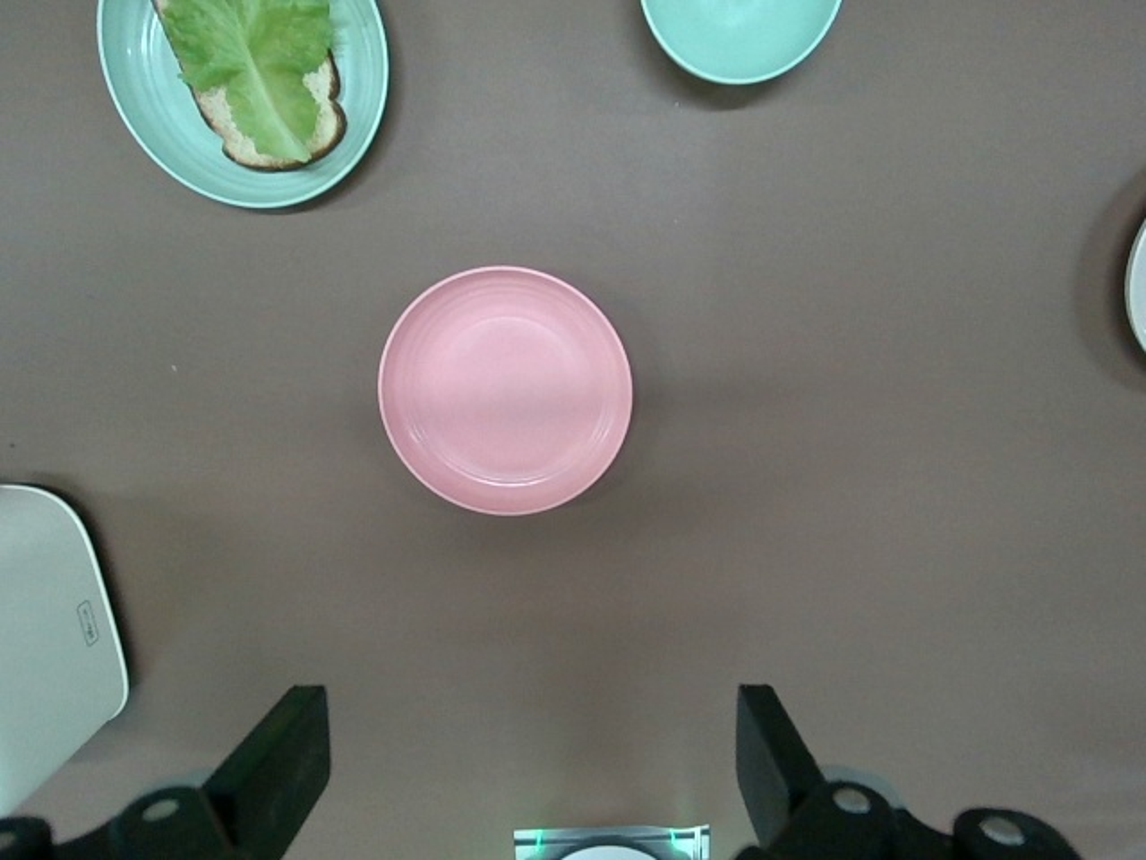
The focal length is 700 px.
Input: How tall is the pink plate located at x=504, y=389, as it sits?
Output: 1.9 cm.
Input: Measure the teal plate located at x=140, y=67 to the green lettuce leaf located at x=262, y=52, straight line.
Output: 9.8 cm.
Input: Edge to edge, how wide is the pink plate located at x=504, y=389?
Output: 19.6 cm.
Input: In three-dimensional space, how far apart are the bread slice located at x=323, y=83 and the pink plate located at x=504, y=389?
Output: 25.6 cm.
